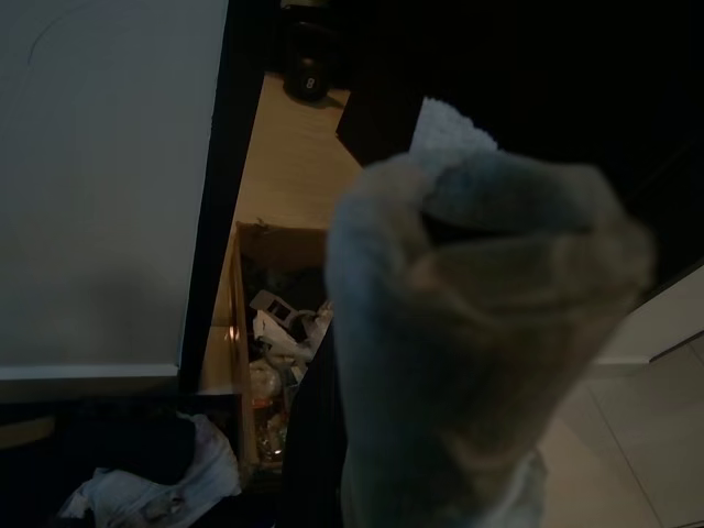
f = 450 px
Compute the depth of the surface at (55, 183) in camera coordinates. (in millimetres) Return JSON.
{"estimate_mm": 376}

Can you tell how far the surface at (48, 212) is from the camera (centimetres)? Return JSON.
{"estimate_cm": 39.9}

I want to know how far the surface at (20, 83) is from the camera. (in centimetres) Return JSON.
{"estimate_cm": 30.2}

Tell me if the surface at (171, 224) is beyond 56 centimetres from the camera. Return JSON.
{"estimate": false}

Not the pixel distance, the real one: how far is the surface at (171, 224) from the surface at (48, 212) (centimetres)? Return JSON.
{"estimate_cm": 10.3}

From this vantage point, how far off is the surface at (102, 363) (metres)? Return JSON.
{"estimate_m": 0.635}

